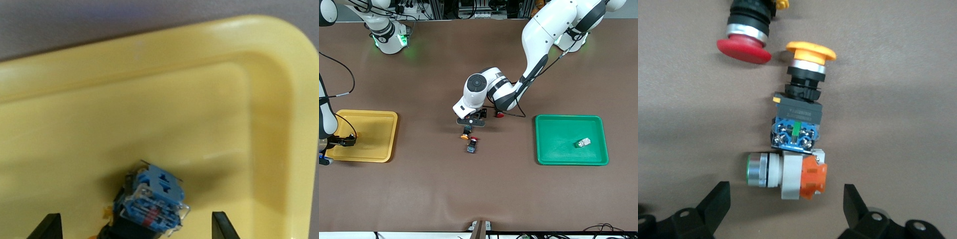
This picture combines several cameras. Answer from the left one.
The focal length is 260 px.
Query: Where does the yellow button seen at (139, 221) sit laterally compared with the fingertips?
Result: Right: 0.1 inches.
